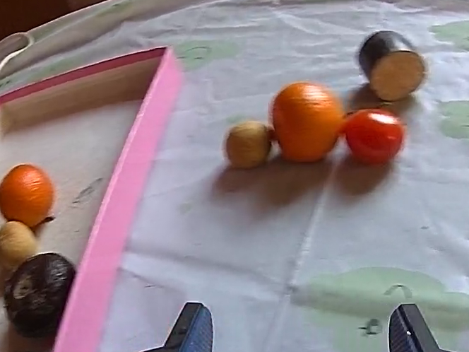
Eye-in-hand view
Facing the camera, which way do I nudge the small brown fruit seen at (x=247, y=144) so it gets nearer the tomato seen at (x=373, y=135), my left or right?
Answer:
Left
If this photo were printed on thin paper and viewed from the front, which side would the tomato seen at (x=373, y=135) be on, left or right?
Answer:
Right
If one sentence says the pink-rimmed tray seen at (x=132, y=185) is not left of centre and another says the pink-rimmed tray seen at (x=132, y=185) is not right of centre, which sentence is correct, the second or the first?
Answer:
The second
